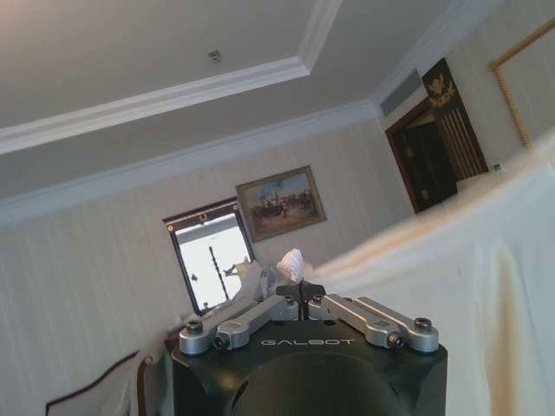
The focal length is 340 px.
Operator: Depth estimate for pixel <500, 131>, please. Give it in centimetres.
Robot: around 236 centimeters
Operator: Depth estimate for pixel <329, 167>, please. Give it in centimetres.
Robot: around 362 centimeters
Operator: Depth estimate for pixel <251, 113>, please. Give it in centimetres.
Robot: around 307 centimeters
